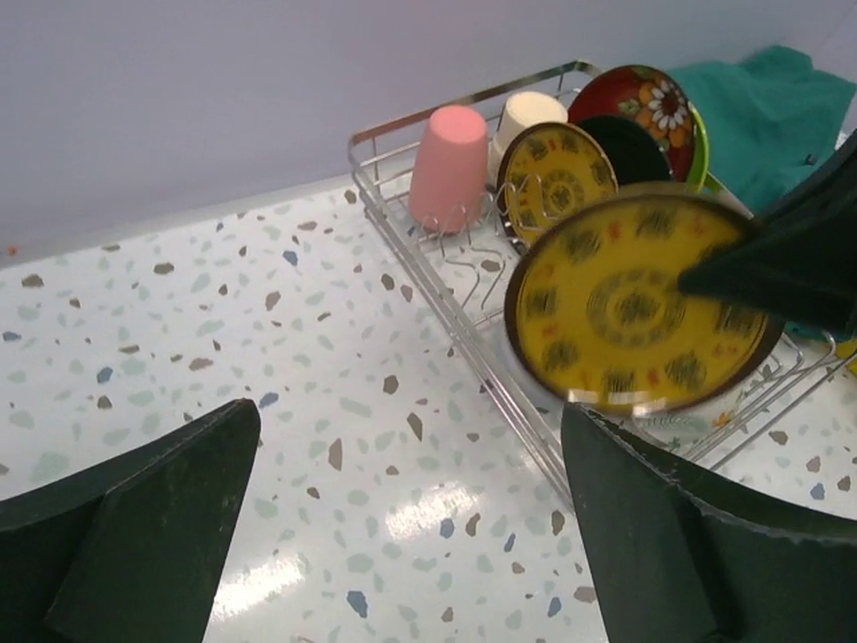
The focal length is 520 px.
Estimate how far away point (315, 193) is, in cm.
58.3
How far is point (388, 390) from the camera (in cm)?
48.4
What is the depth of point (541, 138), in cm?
49.9
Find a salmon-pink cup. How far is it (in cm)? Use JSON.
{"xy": [450, 166], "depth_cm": 47.5}
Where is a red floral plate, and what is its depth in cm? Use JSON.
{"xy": [638, 93], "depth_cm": 51.4}
